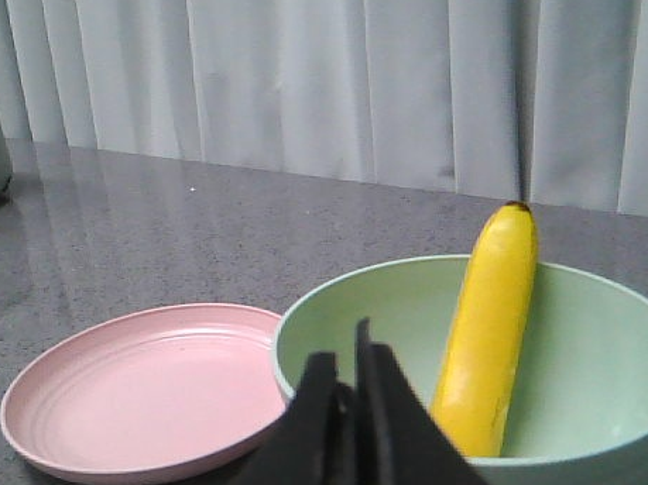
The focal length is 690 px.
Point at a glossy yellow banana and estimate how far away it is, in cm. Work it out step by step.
Location: (470, 405)
Endpoints: (453, 321), (523, 335)
Size in pixels = sqrt((523 - 453)^2 + (335 - 321)^2) = 71 px
True size: about 3.8 cm
Depth = focal length * true size / size in pixels = 690 * 3.8 / 71 = 36.9 cm
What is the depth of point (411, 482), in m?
0.07
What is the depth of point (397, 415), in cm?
9.0
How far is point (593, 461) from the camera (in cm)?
25.4
